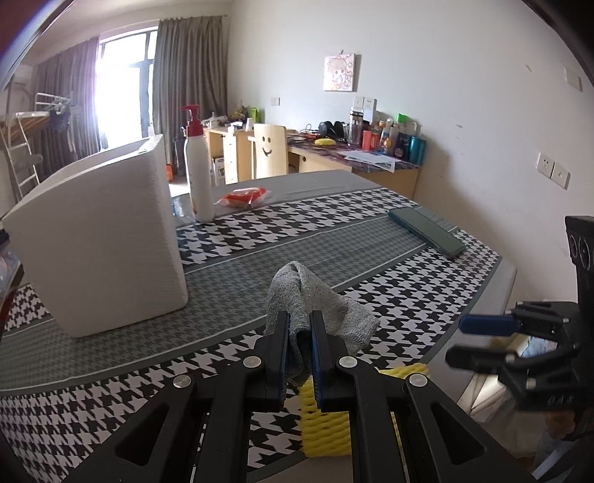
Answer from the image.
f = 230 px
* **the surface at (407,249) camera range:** 34 centimetres.
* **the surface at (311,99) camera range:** 151 centimetres.
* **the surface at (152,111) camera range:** 234 centimetres.
